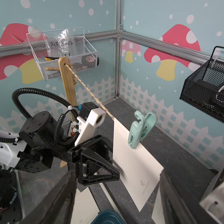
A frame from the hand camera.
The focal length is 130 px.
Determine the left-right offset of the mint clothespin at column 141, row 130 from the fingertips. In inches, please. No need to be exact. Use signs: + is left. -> -1
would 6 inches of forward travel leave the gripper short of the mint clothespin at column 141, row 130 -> No
